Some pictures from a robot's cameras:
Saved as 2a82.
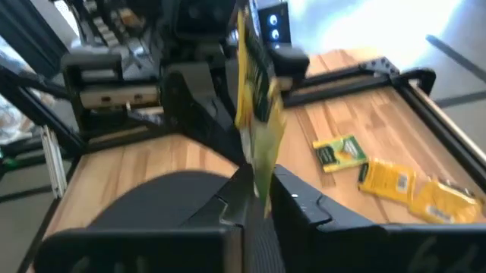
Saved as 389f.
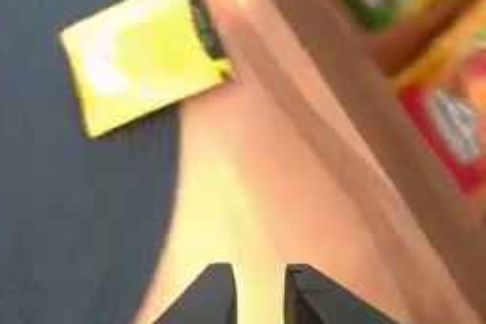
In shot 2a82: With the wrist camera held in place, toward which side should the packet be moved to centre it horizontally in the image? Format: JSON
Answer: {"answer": "left"}
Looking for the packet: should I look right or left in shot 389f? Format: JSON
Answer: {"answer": "left"}
